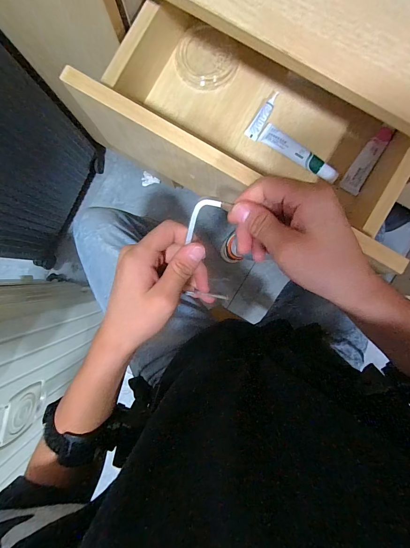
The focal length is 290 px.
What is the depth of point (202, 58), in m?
0.411
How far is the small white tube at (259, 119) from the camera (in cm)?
41.1
